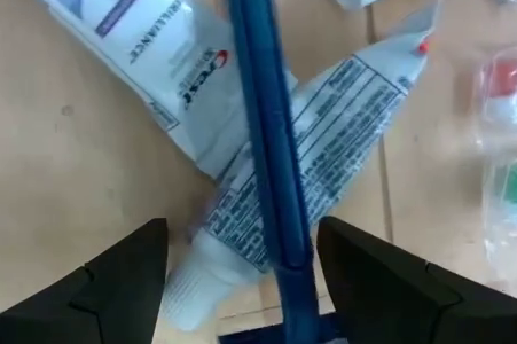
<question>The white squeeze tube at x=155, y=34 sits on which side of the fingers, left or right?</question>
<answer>left</answer>
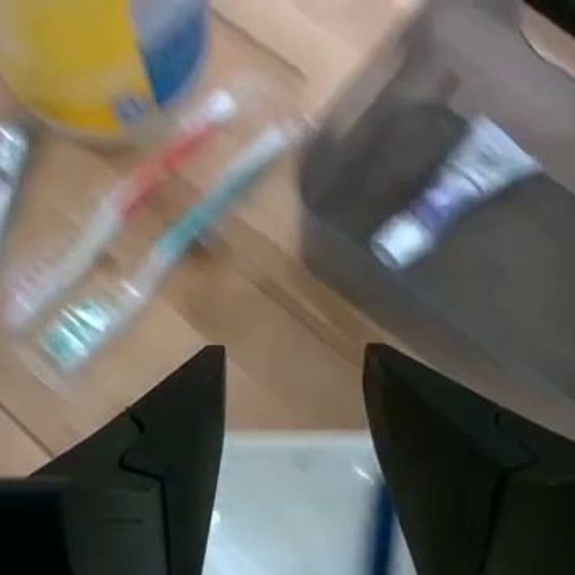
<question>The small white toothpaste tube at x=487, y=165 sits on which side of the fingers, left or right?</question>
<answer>right</answer>
